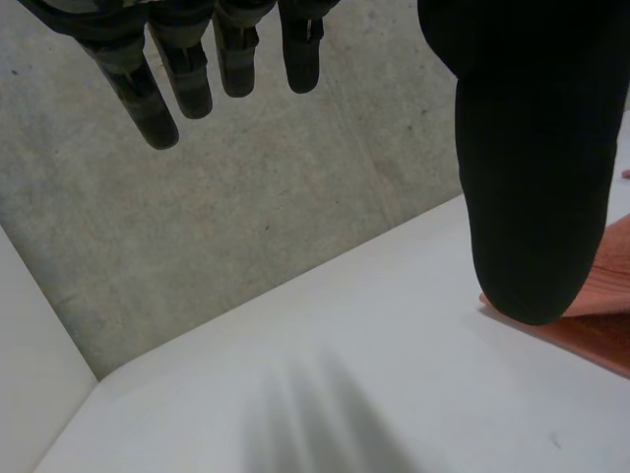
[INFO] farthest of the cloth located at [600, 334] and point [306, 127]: point [306, 127]
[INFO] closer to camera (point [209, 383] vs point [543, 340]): point [543, 340]
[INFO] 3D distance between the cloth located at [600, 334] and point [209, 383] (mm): 352
